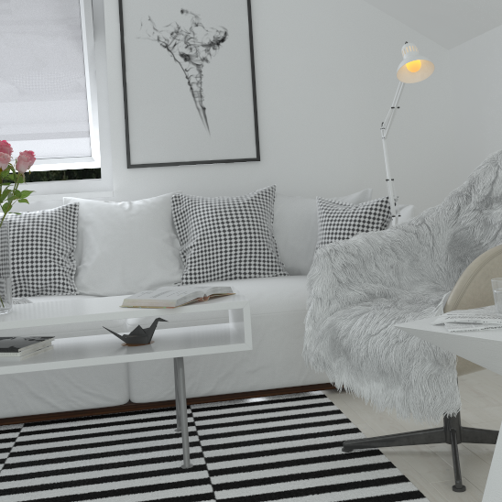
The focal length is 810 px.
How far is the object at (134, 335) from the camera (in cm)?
277.7
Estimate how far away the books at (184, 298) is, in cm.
277.0
